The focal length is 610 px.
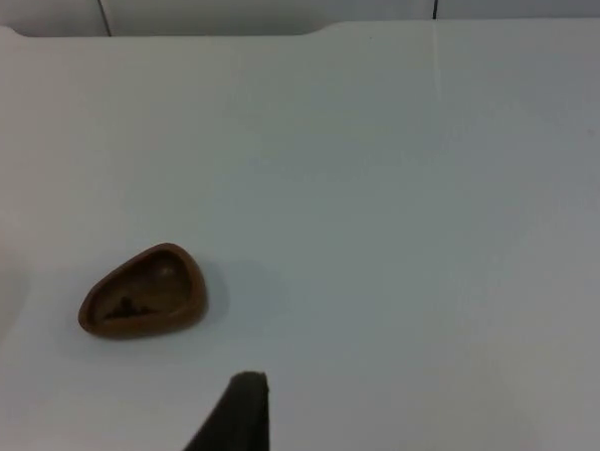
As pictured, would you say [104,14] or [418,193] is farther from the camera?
[104,14]

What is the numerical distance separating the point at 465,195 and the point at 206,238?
226 mm

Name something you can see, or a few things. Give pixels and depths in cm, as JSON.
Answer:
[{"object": "cup", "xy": [144, 291], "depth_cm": 47.4}]

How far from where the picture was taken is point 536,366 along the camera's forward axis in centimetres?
42.0

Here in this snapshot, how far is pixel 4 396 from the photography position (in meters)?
0.43

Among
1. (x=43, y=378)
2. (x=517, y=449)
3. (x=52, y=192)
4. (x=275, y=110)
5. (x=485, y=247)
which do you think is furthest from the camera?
(x=275, y=110)

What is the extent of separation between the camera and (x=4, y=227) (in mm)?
541

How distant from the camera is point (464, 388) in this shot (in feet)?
1.35

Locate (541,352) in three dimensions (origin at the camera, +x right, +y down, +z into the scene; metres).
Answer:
(0.167, 0.088, 0.427)

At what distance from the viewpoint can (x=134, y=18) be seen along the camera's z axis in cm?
76.2

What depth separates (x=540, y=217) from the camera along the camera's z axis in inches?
20.16

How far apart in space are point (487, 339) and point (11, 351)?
0.35 m

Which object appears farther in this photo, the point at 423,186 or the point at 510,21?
the point at 510,21

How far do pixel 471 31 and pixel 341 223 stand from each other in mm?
328

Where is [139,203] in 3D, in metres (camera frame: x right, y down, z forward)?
(-0.144, -0.019, 0.551)

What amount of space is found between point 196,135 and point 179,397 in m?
0.28

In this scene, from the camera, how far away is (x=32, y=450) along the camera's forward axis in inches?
15.78

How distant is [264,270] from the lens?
491mm
